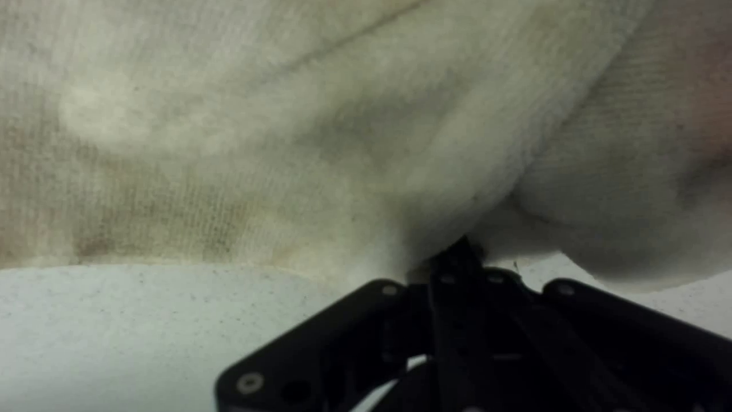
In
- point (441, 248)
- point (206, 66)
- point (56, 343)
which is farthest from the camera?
point (56, 343)

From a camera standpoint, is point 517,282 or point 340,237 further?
point 340,237

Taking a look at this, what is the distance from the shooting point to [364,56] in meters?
0.10

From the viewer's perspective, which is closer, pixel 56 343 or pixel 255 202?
pixel 255 202

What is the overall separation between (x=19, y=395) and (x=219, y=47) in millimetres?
347

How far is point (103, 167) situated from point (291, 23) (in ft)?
0.27

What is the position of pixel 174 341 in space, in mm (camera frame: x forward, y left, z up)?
(237, 109, -76)

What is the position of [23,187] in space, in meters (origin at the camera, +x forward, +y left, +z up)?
(0.132, 0.108, 0.006)

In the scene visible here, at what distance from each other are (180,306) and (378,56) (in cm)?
16.4

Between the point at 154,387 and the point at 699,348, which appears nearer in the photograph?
the point at 699,348

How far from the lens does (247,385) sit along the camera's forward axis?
86mm

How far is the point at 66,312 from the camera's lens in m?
0.21

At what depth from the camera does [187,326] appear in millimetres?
222

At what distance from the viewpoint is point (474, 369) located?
8.2 centimetres

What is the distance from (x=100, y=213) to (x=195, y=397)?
23.6cm

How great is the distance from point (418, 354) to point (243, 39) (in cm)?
10.0

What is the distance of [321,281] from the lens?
179mm

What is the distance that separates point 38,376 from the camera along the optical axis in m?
0.28

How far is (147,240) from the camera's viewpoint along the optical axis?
6.00 inches

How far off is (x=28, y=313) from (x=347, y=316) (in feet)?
0.62

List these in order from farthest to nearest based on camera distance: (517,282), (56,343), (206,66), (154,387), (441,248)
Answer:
(154,387) → (56,343) → (441,248) → (517,282) → (206,66)

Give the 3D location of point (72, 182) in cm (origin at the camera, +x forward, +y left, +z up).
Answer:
(13.4, 9.4, 0.8)

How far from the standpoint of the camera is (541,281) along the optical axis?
195mm
